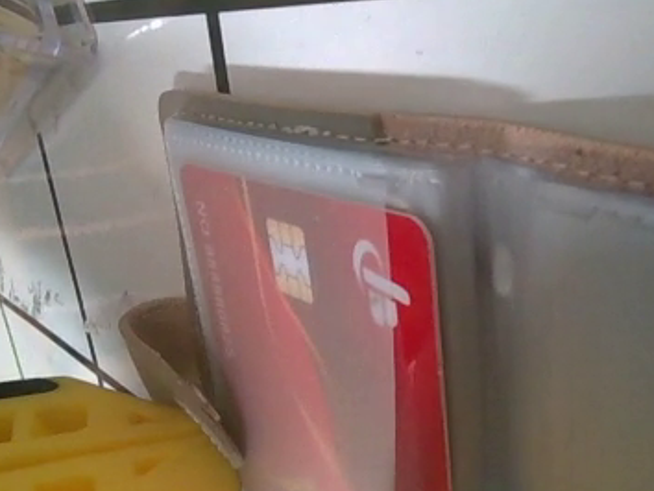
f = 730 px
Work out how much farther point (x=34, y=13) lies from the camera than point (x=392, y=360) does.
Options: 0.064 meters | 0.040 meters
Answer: 0.064 meters
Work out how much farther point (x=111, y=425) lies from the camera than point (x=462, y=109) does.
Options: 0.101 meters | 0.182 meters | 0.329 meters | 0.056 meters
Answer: 0.056 meters
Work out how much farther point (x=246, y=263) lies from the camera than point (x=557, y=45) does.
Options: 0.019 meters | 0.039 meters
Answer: 0.039 meters
